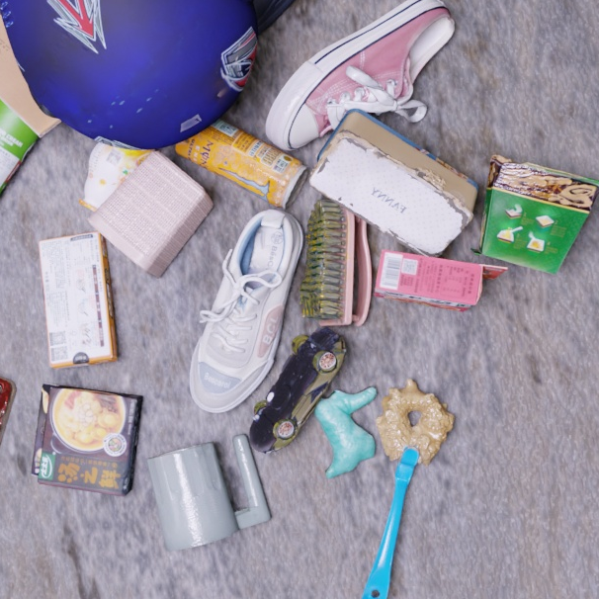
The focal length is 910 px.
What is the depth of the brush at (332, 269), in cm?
100.7
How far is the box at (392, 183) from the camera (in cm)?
96.6
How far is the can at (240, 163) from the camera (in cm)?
102.4
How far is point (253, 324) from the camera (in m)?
0.956
